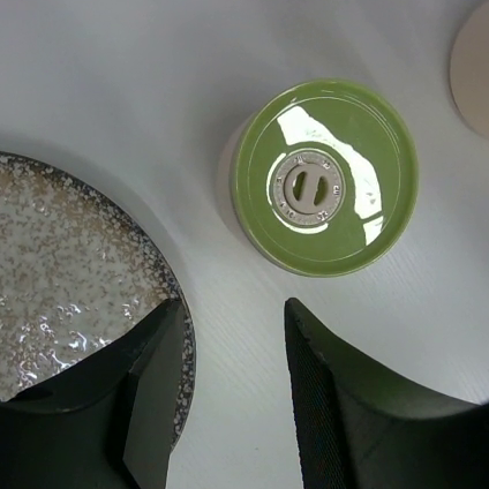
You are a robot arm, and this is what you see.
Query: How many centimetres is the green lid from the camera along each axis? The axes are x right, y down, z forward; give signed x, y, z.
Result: [5.8, -4.4, 26.4]
